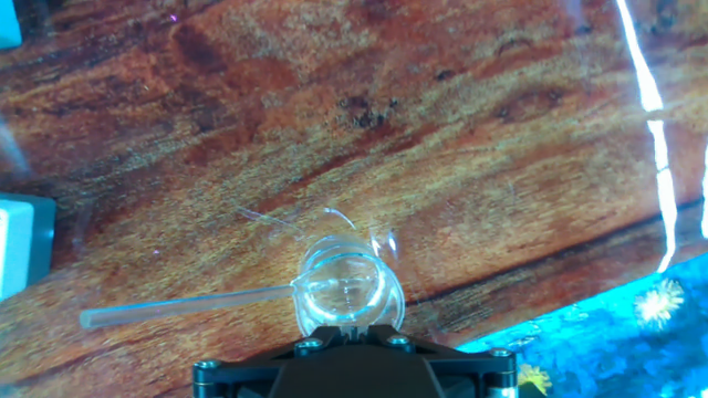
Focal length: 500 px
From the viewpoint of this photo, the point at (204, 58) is 46.0 centimeters away.
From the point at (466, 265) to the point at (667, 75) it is 28.7 centimeters.
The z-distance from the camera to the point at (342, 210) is 49.3 centimeters.
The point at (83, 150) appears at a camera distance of 45.7 centimeters.
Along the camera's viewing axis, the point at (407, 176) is 49.8 centimeters out.
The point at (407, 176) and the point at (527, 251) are 15.1 centimeters apart.
